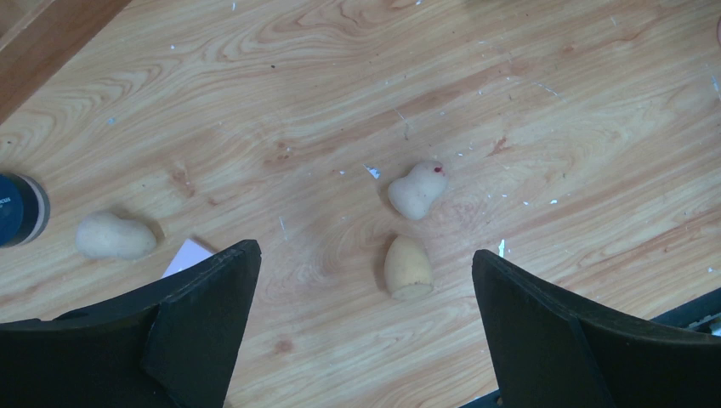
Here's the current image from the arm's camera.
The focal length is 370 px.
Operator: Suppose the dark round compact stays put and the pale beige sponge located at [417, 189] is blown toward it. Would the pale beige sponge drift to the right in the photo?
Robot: no
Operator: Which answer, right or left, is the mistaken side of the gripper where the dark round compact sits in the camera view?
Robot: right
